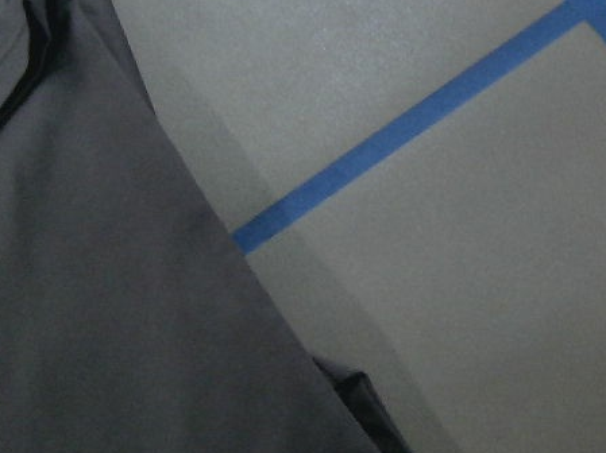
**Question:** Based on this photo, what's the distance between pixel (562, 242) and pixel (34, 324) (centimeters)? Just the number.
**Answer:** 18.4

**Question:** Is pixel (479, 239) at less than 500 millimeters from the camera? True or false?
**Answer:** True

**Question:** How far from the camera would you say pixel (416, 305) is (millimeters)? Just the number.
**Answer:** 204

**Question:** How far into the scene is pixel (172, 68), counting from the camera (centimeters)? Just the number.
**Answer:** 24.2

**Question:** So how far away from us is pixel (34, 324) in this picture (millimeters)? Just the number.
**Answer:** 229

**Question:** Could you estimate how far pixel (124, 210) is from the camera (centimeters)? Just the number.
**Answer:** 23.3

